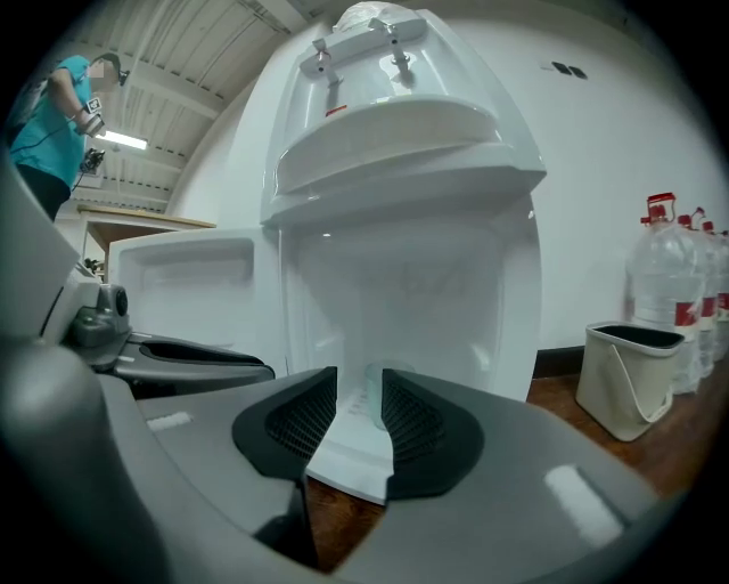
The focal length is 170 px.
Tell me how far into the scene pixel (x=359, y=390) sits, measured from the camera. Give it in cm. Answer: 33 cm
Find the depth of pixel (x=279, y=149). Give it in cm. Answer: 18 cm
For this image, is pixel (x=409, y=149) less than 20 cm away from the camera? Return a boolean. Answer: true
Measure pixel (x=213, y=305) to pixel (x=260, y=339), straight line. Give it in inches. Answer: 4 in
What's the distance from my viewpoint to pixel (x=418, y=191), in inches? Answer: 5 in
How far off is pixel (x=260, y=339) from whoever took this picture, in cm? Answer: 21 cm
